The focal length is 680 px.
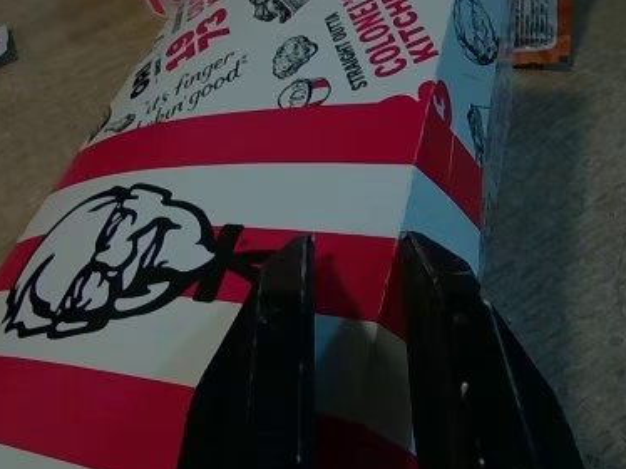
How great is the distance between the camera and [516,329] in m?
0.216

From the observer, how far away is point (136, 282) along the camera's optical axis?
0.451ft

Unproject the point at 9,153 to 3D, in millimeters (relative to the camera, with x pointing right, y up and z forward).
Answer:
(-143, 38, 318)

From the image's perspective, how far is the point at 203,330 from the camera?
123 millimetres

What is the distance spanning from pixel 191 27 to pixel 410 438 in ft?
0.464

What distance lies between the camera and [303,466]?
0.072 m

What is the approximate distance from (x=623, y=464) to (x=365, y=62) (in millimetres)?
128

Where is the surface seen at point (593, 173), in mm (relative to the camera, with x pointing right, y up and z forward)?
(102, 22, 244)

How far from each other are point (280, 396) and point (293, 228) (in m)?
0.055

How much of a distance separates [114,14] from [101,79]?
0.196 ft

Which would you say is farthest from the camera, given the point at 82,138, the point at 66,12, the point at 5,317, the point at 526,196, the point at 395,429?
the point at 66,12

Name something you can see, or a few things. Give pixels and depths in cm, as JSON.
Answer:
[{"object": "box", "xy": [278, 133], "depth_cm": 14.6}]

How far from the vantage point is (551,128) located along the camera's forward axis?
26.2 centimetres

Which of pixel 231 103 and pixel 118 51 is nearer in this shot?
pixel 231 103

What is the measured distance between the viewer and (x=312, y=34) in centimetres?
16.5

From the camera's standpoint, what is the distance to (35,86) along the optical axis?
34.8cm

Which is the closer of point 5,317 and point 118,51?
point 5,317

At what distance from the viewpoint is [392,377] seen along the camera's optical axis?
0.108m
